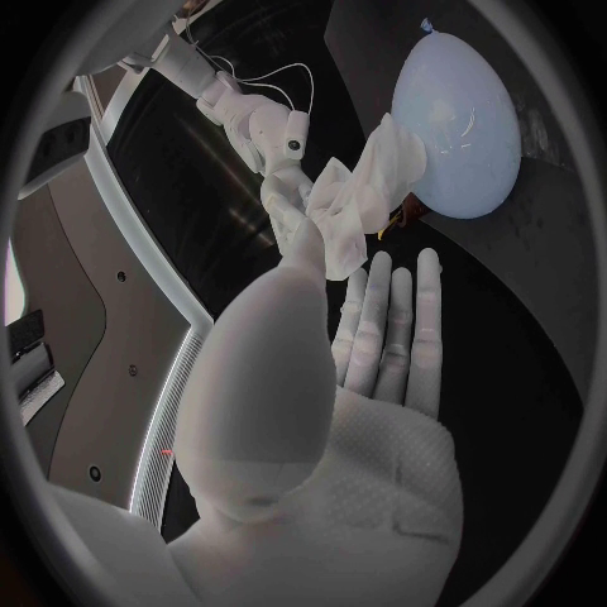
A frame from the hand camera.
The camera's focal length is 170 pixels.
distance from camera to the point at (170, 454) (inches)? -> The point at (170, 454) sits about 30.5 inches away.
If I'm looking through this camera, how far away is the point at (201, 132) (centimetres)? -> I'd say 80.4 centimetres.
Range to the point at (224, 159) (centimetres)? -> The depth is 91.8 centimetres.
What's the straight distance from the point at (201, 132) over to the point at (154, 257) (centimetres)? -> That's roughly 85.8 centimetres.
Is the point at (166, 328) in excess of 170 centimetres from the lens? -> No
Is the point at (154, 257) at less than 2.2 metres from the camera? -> Yes
